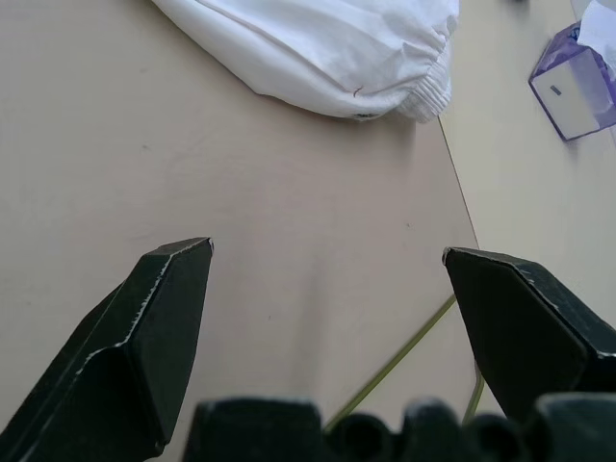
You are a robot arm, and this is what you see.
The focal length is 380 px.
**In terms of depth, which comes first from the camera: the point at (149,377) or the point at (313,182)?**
The point at (149,377), by the look of it.

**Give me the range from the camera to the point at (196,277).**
Roughly 3.5 in.

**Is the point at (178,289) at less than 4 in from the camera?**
yes

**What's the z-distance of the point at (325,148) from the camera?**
8.9 in.

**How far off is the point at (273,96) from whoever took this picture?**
I'd say 8.2 in.

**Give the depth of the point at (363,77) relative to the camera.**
Maybe 8.5 in.

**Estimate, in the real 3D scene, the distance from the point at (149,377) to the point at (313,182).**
6.5 in or so.

